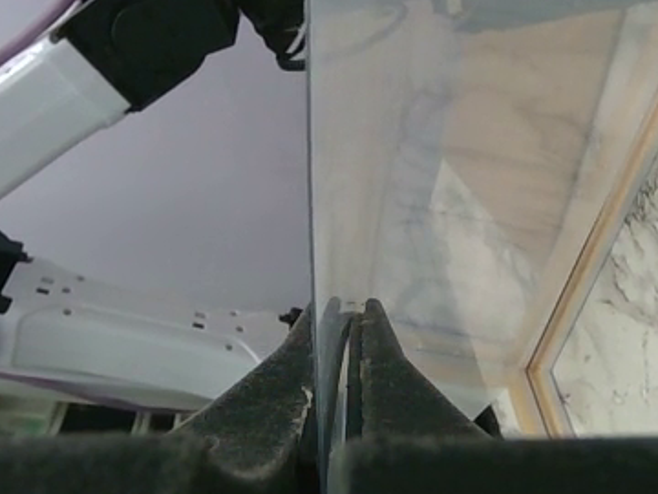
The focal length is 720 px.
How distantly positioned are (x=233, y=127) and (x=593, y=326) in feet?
1.576

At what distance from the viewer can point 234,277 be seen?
853mm

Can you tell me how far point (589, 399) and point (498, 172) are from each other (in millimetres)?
130

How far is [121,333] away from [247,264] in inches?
13.81

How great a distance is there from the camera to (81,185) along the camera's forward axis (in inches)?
30.64

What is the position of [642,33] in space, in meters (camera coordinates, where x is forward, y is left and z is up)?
(0.330, -0.151, 0.103)

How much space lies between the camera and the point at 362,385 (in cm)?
9.5

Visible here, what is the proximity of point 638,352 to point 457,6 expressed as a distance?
0.186m

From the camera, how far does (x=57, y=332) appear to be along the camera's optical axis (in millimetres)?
492

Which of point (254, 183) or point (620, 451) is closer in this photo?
point (620, 451)

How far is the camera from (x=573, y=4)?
0.330 metres

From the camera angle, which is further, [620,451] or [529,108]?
[529,108]

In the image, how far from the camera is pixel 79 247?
818 millimetres

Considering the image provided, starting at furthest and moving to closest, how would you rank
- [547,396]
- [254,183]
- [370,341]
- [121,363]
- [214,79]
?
1. [254,183]
2. [214,79]
3. [121,363]
4. [547,396]
5. [370,341]

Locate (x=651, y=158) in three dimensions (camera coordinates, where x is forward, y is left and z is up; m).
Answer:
(0.338, -0.158, 0.043)

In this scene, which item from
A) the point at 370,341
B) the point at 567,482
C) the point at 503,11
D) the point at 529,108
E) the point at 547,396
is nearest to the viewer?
the point at 567,482

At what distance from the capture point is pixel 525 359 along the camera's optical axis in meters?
0.447

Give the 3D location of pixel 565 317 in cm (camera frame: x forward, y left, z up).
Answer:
(40.7, -13.7, -4.1)

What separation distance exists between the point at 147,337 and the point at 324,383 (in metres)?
0.427

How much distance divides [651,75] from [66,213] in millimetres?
637

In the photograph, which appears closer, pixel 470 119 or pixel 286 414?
pixel 286 414

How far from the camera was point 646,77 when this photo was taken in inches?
13.23

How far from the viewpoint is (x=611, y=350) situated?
1.165ft
